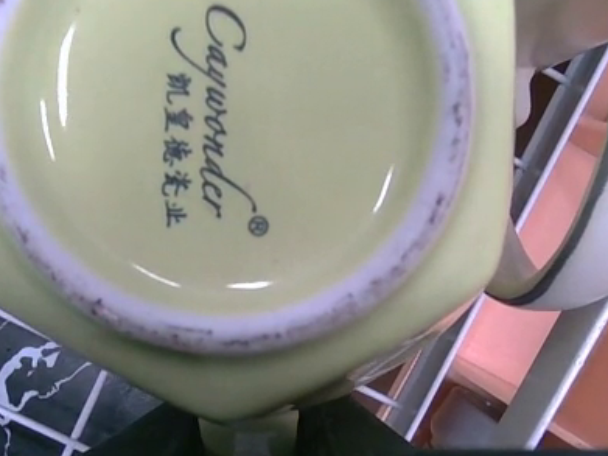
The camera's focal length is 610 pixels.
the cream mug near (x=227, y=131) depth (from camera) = 6.5 cm.
